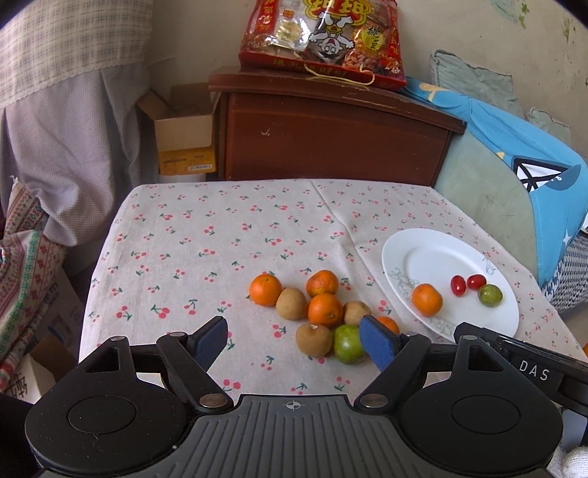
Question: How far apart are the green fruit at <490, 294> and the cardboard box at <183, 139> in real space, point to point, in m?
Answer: 0.580

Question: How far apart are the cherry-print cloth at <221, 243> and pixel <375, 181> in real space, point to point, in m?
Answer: 0.338

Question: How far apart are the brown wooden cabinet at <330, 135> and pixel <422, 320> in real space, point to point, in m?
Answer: 0.331

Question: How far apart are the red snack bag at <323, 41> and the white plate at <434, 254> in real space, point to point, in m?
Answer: 0.492

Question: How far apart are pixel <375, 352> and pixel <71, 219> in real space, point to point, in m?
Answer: 0.488

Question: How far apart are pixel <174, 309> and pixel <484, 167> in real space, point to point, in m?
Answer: 0.542

